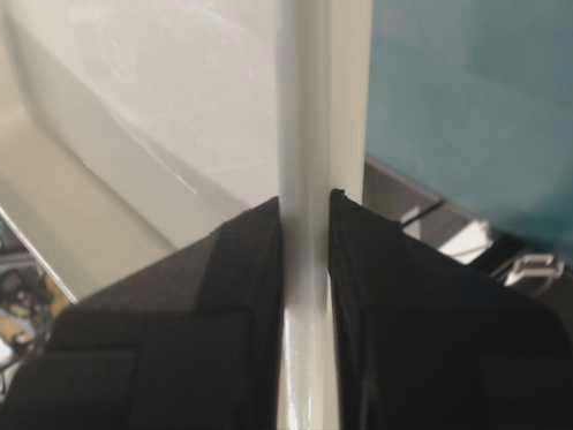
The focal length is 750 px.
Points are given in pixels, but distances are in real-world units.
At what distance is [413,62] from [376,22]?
1.75 inches

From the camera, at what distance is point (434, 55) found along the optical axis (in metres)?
0.564

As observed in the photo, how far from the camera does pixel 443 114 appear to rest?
59.0 cm

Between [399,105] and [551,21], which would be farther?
[399,105]

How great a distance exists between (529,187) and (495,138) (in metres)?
0.044

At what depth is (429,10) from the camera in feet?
1.777

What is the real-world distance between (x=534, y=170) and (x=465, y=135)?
0.064m

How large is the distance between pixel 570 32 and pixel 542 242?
0.599ft

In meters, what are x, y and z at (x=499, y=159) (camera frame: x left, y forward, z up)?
(-0.162, 0.568, 0.042)

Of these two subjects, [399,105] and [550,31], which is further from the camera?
[399,105]

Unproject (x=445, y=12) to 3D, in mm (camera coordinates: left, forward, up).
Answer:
(-113, 530, 144)

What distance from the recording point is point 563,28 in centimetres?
45.9

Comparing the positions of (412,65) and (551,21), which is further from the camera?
(412,65)

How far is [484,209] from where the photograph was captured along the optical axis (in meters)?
0.612

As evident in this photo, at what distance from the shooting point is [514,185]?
570 mm

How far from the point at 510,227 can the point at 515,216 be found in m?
0.015

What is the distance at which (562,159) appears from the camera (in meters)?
0.518

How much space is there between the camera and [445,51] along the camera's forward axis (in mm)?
551

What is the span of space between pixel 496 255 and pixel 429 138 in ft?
0.359

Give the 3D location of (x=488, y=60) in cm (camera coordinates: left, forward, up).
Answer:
(-14.1, 52.2, 10.8)

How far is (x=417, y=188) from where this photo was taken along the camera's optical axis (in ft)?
2.189
